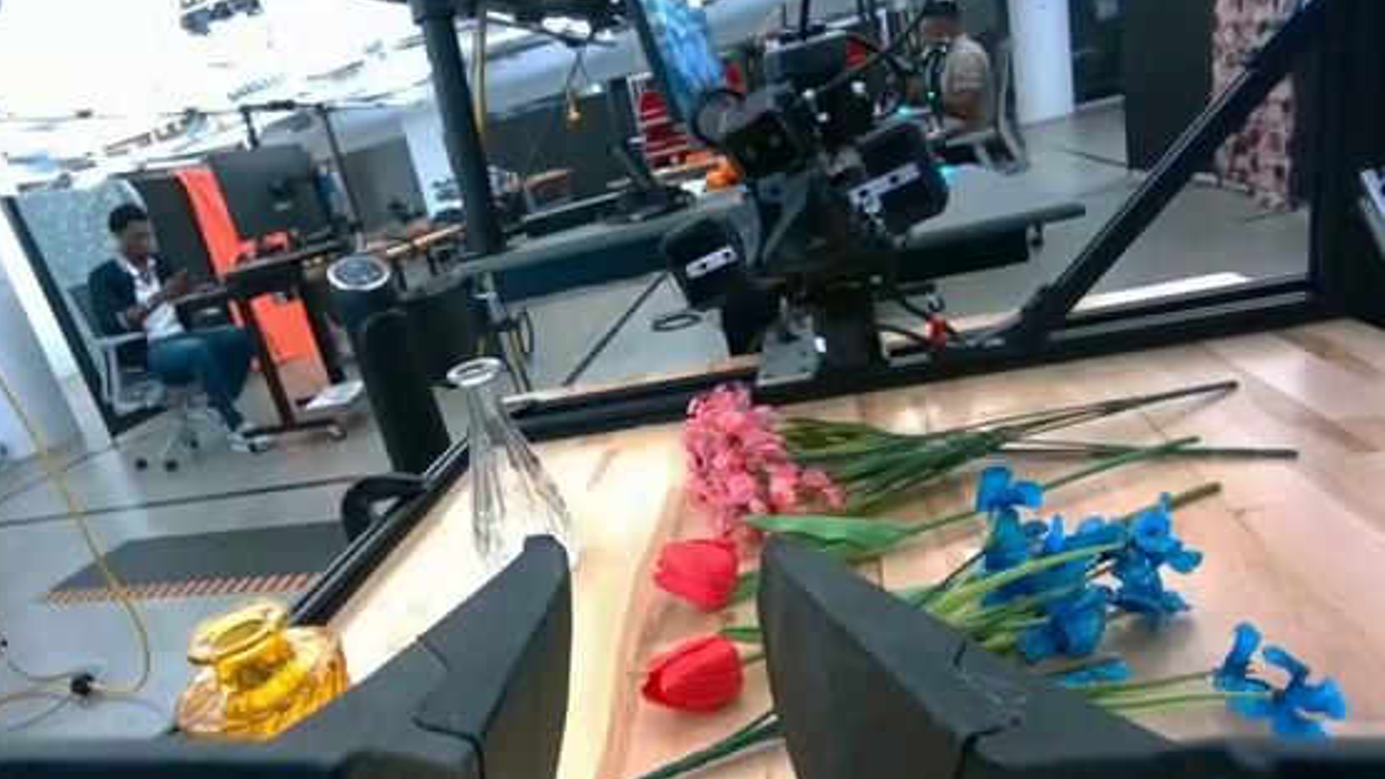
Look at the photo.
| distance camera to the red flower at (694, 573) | 441 millimetres. |
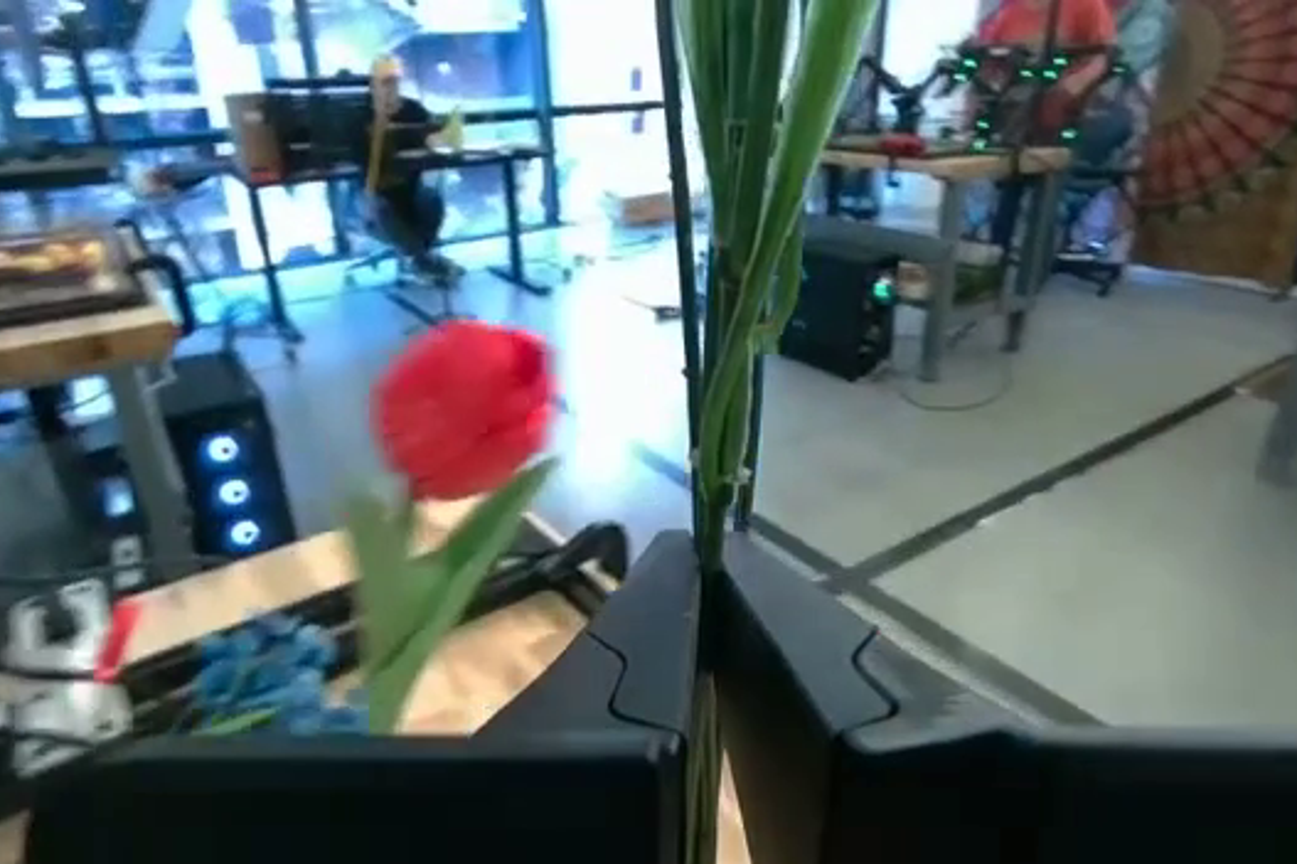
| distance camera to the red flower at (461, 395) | 161 millimetres. |
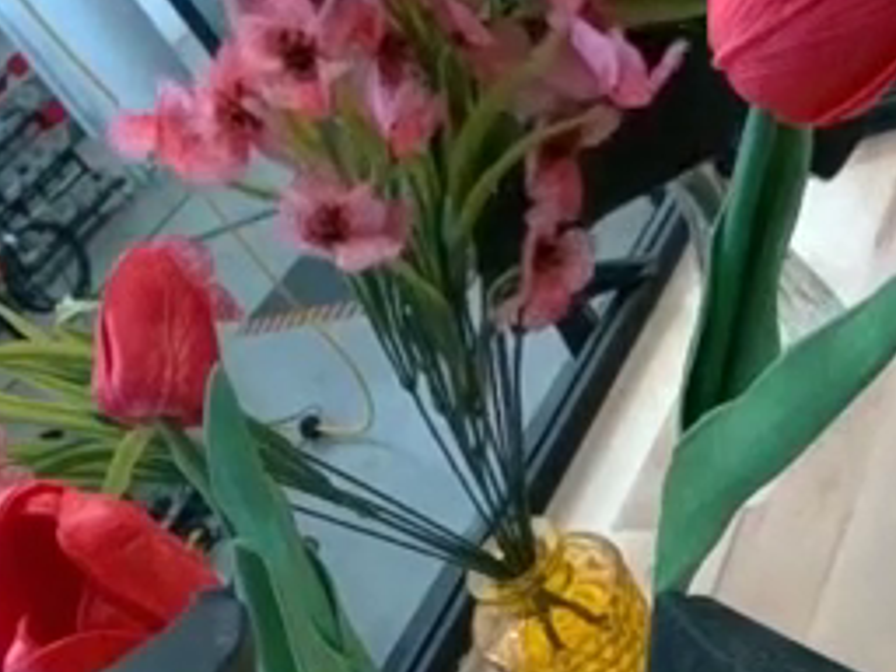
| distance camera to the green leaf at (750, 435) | 187 millimetres. |
